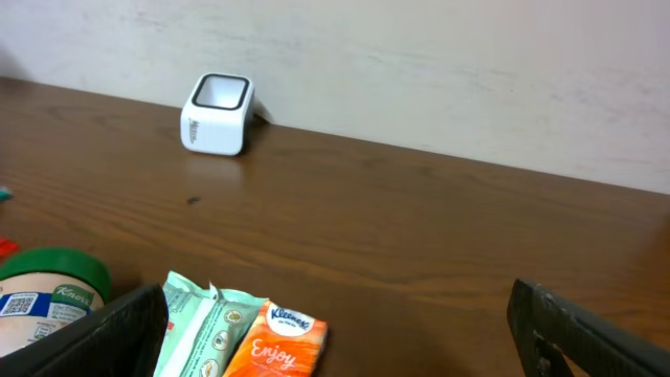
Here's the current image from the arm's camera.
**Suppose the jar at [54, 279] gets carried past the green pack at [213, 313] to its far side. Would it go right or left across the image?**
Right

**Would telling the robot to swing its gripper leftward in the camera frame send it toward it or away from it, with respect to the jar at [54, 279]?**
Toward it

